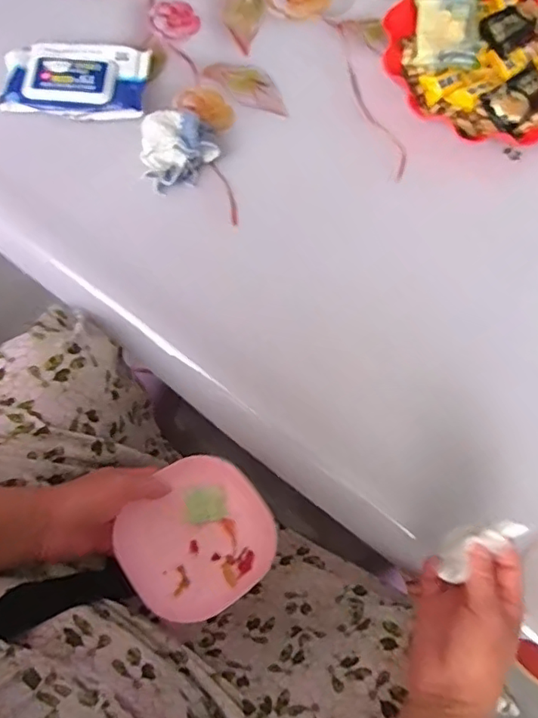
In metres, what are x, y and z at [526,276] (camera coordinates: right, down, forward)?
(0.268, -0.085, 0.590)

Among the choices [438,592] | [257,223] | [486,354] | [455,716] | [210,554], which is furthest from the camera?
[257,223]

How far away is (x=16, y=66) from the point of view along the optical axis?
617mm

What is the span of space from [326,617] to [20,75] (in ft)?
2.132

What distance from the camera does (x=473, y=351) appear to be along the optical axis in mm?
591

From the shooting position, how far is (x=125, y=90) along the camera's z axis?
2.027 ft

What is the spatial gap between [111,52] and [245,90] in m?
0.152

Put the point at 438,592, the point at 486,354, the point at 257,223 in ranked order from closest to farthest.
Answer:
the point at 438,592
the point at 486,354
the point at 257,223

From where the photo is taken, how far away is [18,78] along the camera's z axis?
61.4 cm

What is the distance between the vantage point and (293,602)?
0.582 meters

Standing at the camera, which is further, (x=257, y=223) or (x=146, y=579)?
(x=257, y=223)

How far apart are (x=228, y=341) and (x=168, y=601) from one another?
12.85 inches

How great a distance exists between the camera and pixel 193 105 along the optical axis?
2.089ft

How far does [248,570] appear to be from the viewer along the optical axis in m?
0.497

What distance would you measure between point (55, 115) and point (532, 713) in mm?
1021

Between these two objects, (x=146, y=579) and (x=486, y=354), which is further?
(x=486, y=354)

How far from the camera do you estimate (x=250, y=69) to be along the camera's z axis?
2.124ft

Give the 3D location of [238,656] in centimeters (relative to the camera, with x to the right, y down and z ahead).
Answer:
(-2.8, 26.9, 51.1)

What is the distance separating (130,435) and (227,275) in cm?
22.9

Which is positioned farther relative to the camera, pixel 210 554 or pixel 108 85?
pixel 108 85

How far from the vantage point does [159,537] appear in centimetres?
50.2

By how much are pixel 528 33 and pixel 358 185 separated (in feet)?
0.820

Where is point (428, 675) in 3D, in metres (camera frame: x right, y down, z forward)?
(0.110, 0.219, 0.392)
